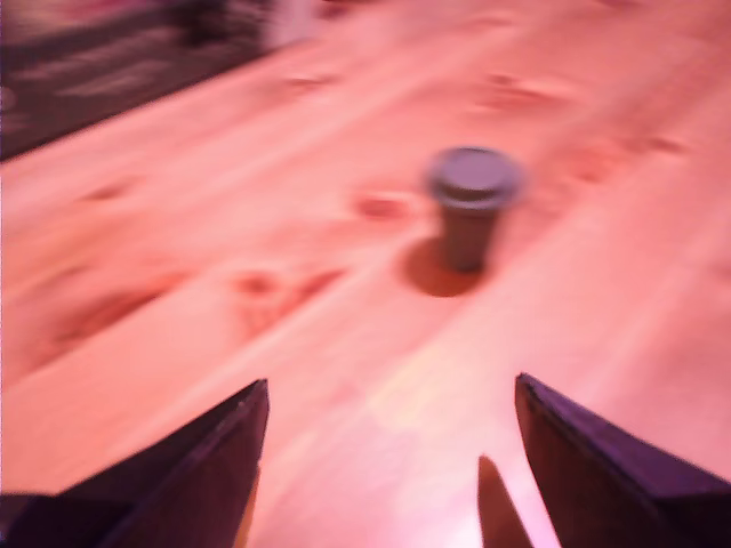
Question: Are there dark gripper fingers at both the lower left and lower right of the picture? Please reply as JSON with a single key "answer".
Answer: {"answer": "yes"}

Question: How far apart, point to point, are the spot at pixel [250, 220] and the coffee capsule at [471, 218]? Roughly is fine. Reply in plain English.
Answer: The segment joining the spot at pixel [250, 220] and the coffee capsule at [471, 218] has a length of 106 mm.

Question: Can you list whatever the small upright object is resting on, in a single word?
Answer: Table

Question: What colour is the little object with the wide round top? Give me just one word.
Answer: Grey

Question: Depth to the spot at pixel [560, 230], please. Roughly is fine. Reply in plain English.
Answer: The spot at pixel [560, 230] lies at roughly 219 mm from the camera.

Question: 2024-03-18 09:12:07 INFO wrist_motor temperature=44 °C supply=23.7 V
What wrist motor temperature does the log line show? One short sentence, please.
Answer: The wrist motor temperature is 44 °C.

